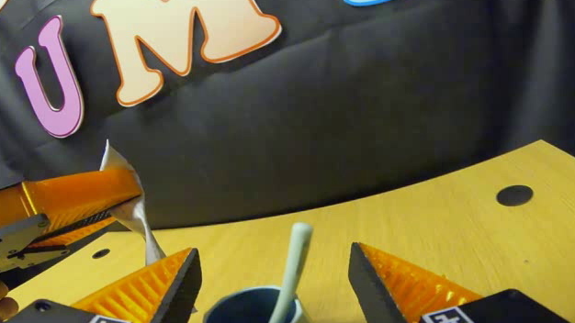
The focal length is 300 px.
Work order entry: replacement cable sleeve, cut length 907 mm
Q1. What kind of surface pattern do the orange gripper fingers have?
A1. Fine parallel ridges

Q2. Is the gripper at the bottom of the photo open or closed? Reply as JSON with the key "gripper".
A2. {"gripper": "open"}

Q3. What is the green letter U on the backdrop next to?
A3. The letter U is actually purple or pink, not green, and it is next to a letter M.

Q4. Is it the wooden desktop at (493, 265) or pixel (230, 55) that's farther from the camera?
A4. pixel (230, 55)

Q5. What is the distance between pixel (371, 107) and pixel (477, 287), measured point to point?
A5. approx. 373mm

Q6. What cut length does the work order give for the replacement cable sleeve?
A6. The work order gives a cut length of 907 mm.

